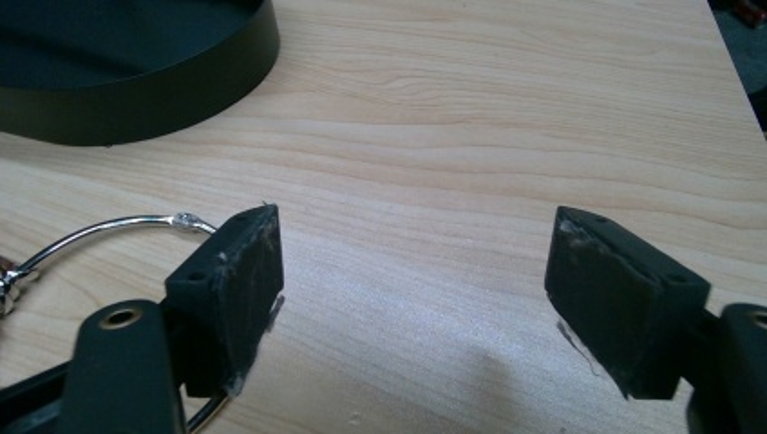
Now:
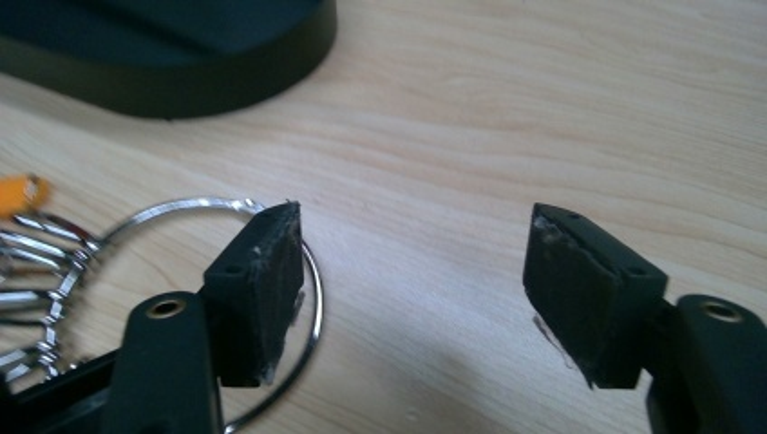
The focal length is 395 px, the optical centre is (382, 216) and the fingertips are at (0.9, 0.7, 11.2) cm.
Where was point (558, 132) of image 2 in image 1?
[502, 121]
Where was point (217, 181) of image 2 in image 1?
[154, 199]
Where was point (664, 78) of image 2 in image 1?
[605, 63]
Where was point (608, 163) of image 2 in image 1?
[554, 146]
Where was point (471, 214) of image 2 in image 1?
[415, 207]
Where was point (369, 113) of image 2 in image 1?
[312, 120]
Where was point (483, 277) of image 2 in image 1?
[429, 268]
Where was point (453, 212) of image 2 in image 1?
[396, 207]
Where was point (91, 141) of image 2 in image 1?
[22, 171]
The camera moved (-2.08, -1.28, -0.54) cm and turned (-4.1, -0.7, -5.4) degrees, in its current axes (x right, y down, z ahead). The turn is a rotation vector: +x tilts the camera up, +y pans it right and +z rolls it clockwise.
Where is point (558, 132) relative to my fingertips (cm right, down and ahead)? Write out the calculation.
Same point in image 1: (502, 121)
Lens distortion: small
With the camera's turn undone = (502, 121) rotated by (4.1, 0.7, 5.4) degrees = (520, 102)
Shift in x = 520 - 558 = -38 px
Pixels from centre = 520 - 382 = 138 px
Depth = (focal length × move right - pixels from centre × move ahead) / shift = (395 × (-2.08) - 138 × (-0.54)) / (-38) = (-821.6 - (-74.52)) / (-38) = -747.08 / (-38) = 19.7 cm
Right of the camera = (x - centre x) × depth / focal length = (558 - 382) × 19.7 / 395 = 8.8 cm
Down from the camera = (y - centre y) × depth / focal length = (132 - 216) × 19.7 / 395 = -4.2 cm
From the fingertips = (right, down, depth) - fingertips = (8.8, -4.2, 19.7) - (0.9, 0.7, 11.2) = (7.9, -4.9, 8.5) cm
Would closing now pinch that exact spot? no
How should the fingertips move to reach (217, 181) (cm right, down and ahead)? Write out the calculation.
Same point in image 1: (154, 199)
Lens distortion: small
With the camera's turn undone = (154, 199) rotated by (4.1, 0.7, 5.4) degrees = (163, 150)
Shift in x = 163 - 217 = -54 px
Pixels from centre = 163 - 382 = -219 px
Depth = (focal length × move right - pixels from centre × move ahead) / shift = (395 × (-2.08) - (-219) × (-0.54)) / (-54) = (-821.6 - 118.26) / (-54) = -939.86 / (-54) = 17.4 cm
Right of the camera = (x - centre x) × depth / focal length = (217 - 382) × 17.4 / 395 = -7.3 cm
Down from the camera = (y - centre y) × depth / focal length = (181 - 216) × 17.4 / 395 = -1.5 cm
From the fingertips = (right, down, depth) - fingertips = (-7.3, -1.5, 17.4) - (0.9, 0.7, 11.2) = (-8.2, -2.2, 6.2) cm
Would closing now pinch that exact spot? no
